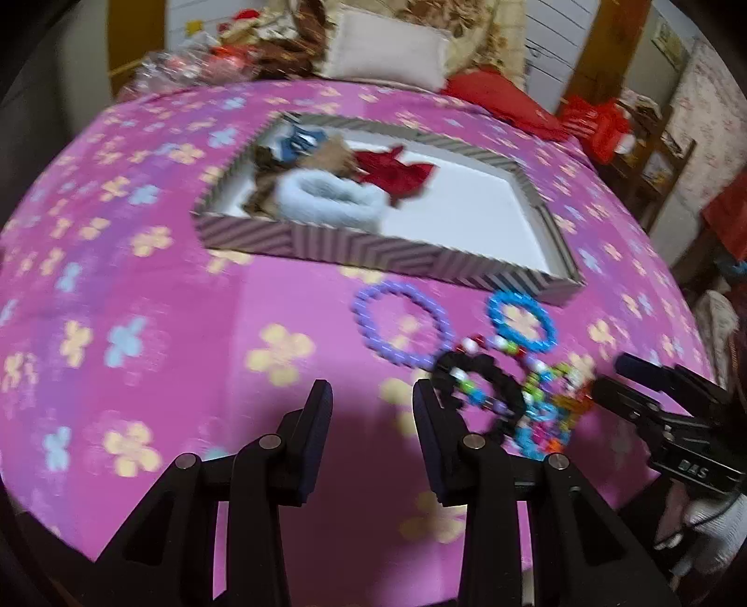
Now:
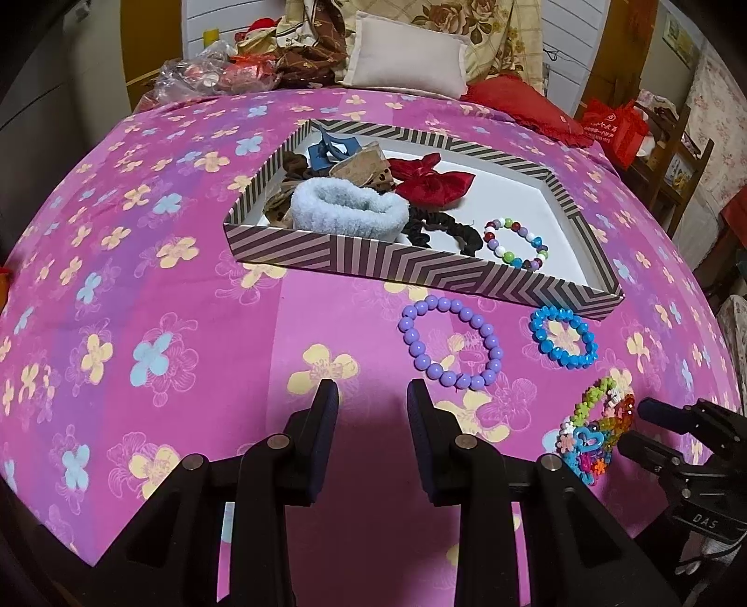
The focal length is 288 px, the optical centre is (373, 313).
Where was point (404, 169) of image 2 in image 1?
[370, 160]
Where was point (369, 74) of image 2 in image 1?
[347, 66]
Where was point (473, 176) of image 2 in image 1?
[437, 167]
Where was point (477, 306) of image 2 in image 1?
[430, 289]
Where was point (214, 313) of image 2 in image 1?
[183, 297]
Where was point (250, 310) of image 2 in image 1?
[216, 294]
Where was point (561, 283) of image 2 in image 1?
[517, 268]
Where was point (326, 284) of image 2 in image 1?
[287, 269]
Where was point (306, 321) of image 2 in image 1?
[266, 304]
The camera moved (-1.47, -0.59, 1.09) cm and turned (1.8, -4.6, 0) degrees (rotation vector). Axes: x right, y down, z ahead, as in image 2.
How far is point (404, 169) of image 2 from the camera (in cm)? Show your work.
Match in image 1: (370, 160)
Lens distortion: too large to triangulate
Depth ≈ 27.5 cm
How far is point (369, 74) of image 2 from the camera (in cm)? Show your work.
Match in image 1: (347, 66)
Lens distortion: too large to triangulate
Depth ≈ 65.4 cm
